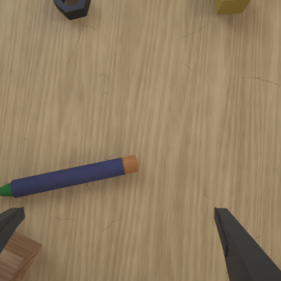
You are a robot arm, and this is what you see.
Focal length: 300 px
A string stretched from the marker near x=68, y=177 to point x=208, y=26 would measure 174 mm.
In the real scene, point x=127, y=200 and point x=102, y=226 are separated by 29 mm, point to point.
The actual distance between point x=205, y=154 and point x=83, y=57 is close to 131 mm.
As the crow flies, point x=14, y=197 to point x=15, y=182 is 11 mm.
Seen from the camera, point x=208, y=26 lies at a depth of 263 mm.
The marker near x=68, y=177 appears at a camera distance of 237 mm.
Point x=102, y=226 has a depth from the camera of 248 mm.
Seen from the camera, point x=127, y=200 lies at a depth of 249 mm.
